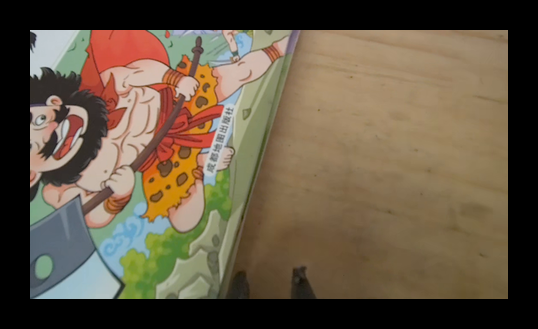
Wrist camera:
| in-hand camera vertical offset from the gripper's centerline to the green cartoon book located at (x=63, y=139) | up 0.03 m |
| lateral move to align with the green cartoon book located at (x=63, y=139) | left 0.08 m |
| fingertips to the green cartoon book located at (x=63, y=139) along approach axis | 0.03 m |
